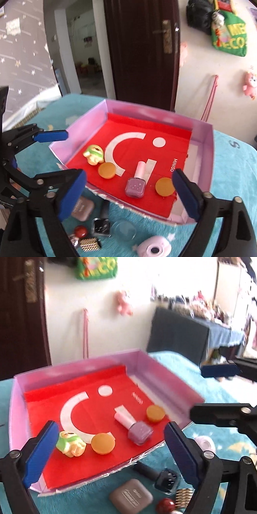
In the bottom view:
The real-world width of the orange disc at pixel (103, 443) is close to 3.8 centimeters.
The estimated distance from the brown compact at pixel (131, 497) to the purple nail polish bottle at pixel (137, 430) is 11.4 centimeters.
The distance between the lens and the orange disc at pixel (103, 443) is 22.0 centimeters.
